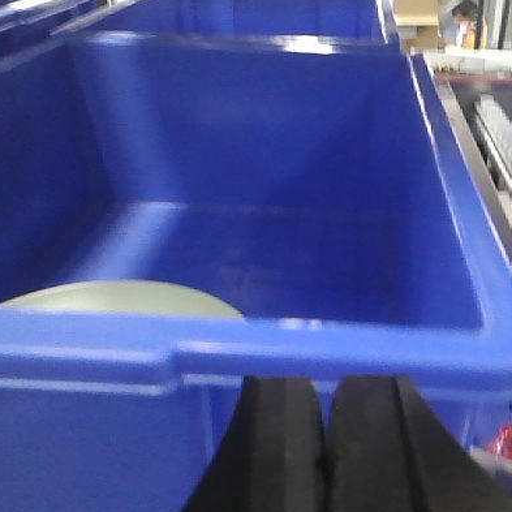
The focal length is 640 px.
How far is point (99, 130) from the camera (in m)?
0.633
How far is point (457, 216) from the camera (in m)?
0.281
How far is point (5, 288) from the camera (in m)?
0.503
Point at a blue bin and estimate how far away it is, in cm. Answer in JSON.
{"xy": [339, 16], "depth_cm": 100.3}
